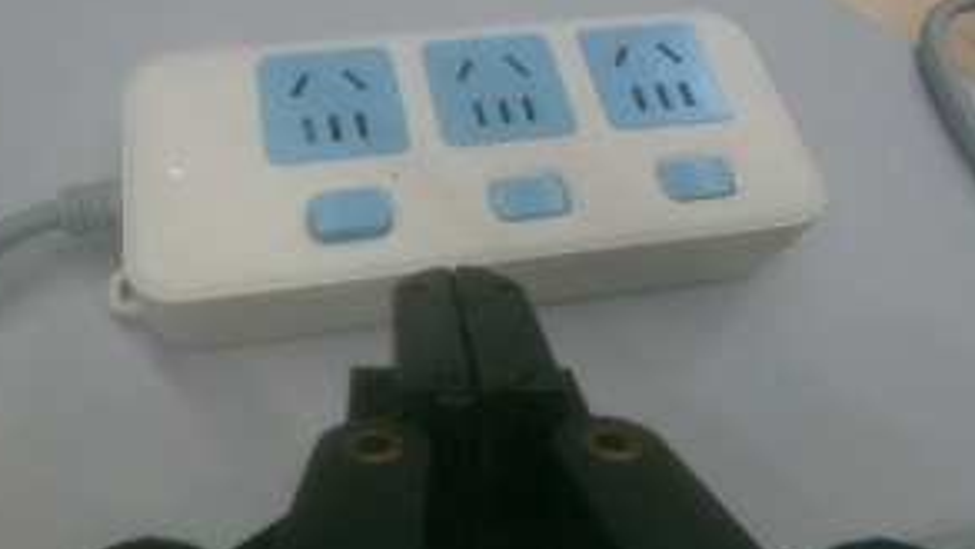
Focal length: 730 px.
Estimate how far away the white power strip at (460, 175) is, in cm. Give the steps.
Physical size: about 16.4 cm
Endpoints: (126, 204), (802, 147)
Apparent size = sqrt((802 - 126)^2 + (204 - 147)^2) = 678 px
Depth = focal length * physical size / apparent size = 730 * 16.4 / 678 = 17.7 cm
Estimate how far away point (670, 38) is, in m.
0.193
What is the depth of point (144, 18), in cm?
22.8
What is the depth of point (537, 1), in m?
0.240
